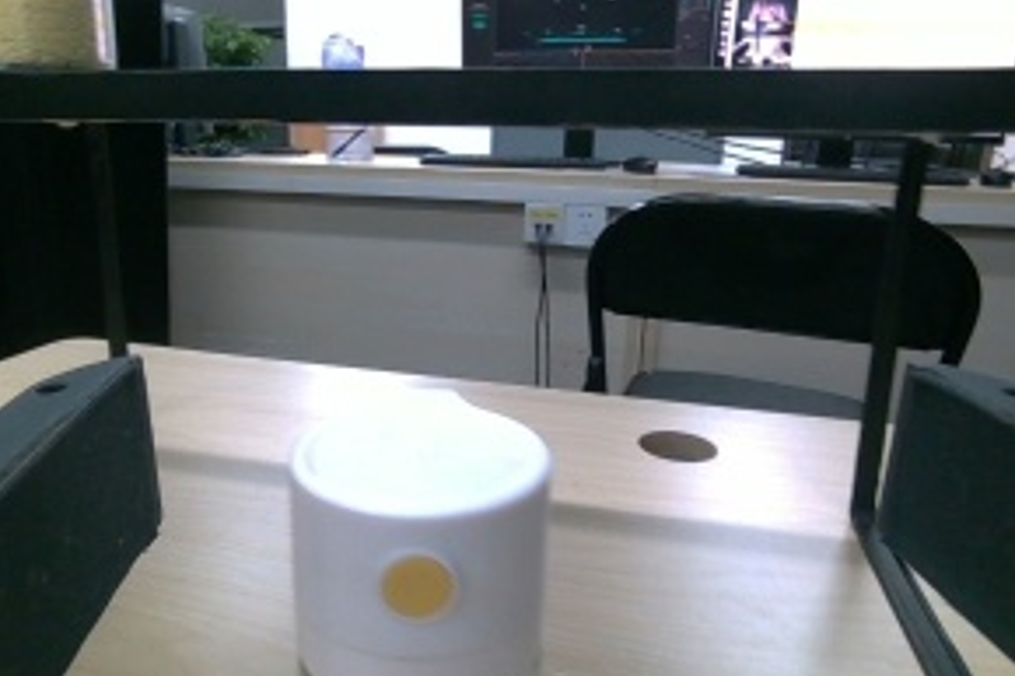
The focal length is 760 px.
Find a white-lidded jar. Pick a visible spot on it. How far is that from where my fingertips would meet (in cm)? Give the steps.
Where the fingertips would meet: at (505, 377), depth ~ 11.2 cm
White-lidded jar: at (418, 471), depth ~ 16.3 cm
Forward = object depth - fingertip depth = 16.3 - 11.2 = 5.1 cm
Right of the fingertips ~ -1.5 cm
Down from the fingertips ~ 2.3 cm
Straight-line distance = sqrt(forward**2 + right**2 + down**2) = sqrt(5.1**2 + (-1.5)**2 + 2.3**2) = 5.8 cm
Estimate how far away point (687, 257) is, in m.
0.914
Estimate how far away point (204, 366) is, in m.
0.637
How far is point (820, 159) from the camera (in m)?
1.727
